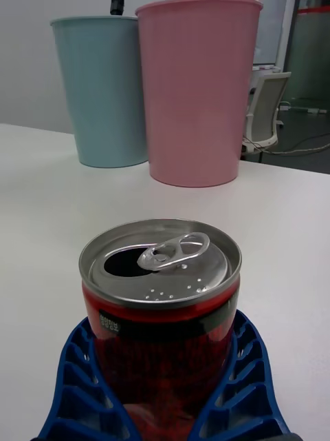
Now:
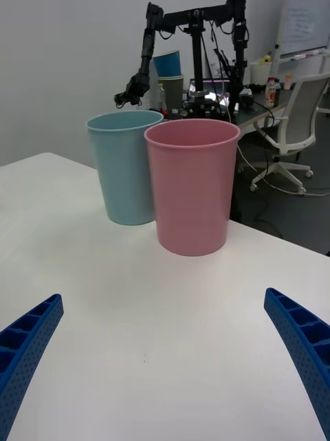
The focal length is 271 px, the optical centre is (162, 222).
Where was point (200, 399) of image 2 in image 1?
[280, 338]
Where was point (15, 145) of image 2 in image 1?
out of view
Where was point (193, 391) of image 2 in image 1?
[264, 329]
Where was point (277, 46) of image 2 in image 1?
hidden
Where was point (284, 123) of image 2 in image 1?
[250, 120]
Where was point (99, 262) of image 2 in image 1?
[73, 200]
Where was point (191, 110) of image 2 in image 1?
hidden
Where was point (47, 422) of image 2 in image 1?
out of view
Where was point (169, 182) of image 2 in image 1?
[173, 68]
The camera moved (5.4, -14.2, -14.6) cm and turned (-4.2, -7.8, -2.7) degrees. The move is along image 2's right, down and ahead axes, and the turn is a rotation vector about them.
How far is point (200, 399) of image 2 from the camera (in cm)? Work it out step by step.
Match in image 1: (280, 338)
Lens distortion: small
With the camera's turn undone = (280, 338) rotated by (4.2, 7.8, 2.7) degrees = (317, 329)
Shift in x = 317 - 200 = 117 px
Pixels from centre = 317 - 162 = 155 px
Depth = (focal length × move right - pixels from centre × move ahead) / shift = (271 × 5.4 - 155 × (-14.6)) / 117 = (1463.4 - (-2263)) / 117 = 3726.4 / 117 = 31.8 cm
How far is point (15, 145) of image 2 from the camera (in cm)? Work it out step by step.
Match in image 1: out of view, so can't triangulate
Depth ≈ 147.0 cm
